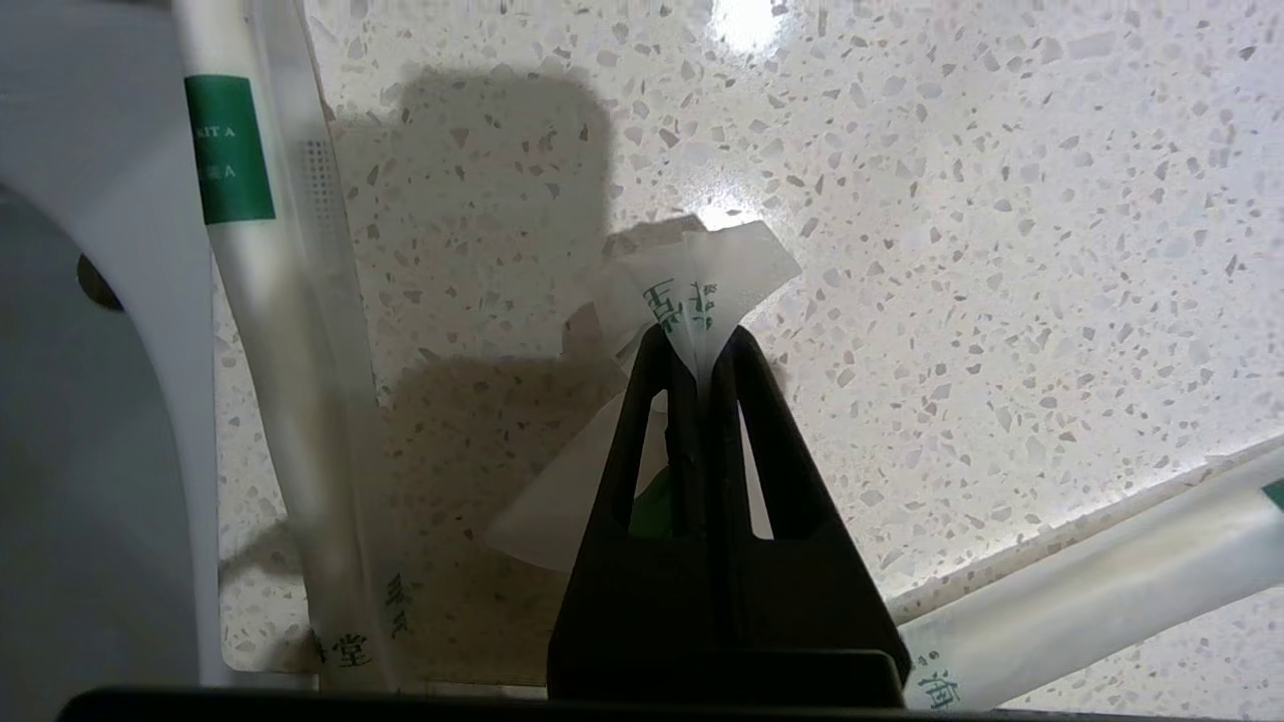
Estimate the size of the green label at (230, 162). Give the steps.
Physical size ≈ 2.8 cm
Edges: (218, 75), (239, 220)
Apparent size = √((239 - 218)² + (220 - 75)²) = 147 px
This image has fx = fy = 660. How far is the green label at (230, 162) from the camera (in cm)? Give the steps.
Depth = focal length · physical size / apparent size = 660 · 2.8 / 147 = 12.6 cm
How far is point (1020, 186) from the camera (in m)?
0.164
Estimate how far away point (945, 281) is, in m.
0.168
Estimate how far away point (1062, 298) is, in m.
0.171
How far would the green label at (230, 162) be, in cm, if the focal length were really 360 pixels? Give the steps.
Depth = focal length · physical size / apparent size = 360 · 2.8 / 147 = 6.9 cm
